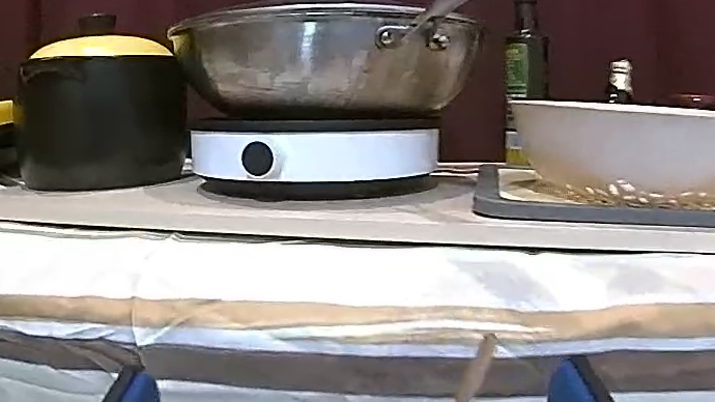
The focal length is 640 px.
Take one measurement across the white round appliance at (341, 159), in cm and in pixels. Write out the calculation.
True span ≈ 23.5 cm
Edge pixels: (192, 159), (436, 160)
Span in the image = √((436 − 192)² + (160 − 159)²) = 244 px
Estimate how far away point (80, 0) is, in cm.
97.6
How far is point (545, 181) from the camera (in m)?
0.53
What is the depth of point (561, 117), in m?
0.47
